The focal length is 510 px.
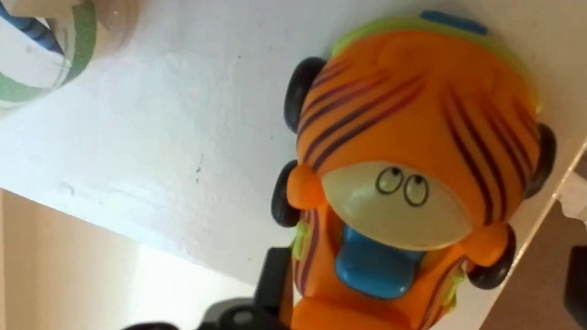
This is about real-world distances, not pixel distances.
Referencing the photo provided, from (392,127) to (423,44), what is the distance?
2.8 cm

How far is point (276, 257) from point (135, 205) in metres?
0.136

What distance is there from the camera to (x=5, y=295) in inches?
25.62

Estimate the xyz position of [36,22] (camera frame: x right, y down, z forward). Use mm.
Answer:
(-99, -55, 213)

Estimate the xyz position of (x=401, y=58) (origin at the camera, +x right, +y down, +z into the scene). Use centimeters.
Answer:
(3.2, -3.2, 15.3)

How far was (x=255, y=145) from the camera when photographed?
228mm

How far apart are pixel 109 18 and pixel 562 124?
0.589ft

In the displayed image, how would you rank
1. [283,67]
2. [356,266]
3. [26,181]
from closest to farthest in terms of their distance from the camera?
[356,266] → [283,67] → [26,181]

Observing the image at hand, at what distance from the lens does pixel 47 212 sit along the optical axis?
575 millimetres

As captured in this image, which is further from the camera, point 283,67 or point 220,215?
point 220,215

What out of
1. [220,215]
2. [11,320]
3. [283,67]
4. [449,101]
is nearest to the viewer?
[449,101]

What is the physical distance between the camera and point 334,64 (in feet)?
0.531

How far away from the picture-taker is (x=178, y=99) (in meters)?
0.232

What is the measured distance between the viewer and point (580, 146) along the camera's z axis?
0.617ft

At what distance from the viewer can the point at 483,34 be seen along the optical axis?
0.544 ft

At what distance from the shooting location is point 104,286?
1.980ft

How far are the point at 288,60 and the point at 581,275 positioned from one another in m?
0.132

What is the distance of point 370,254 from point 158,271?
1.459 feet

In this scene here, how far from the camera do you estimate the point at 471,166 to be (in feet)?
0.481

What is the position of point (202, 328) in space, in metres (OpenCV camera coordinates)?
(-0.021, 0.038, 0.119)

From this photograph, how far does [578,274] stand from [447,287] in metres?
0.046

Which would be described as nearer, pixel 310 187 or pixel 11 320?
pixel 310 187

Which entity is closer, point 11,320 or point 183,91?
point 183,91
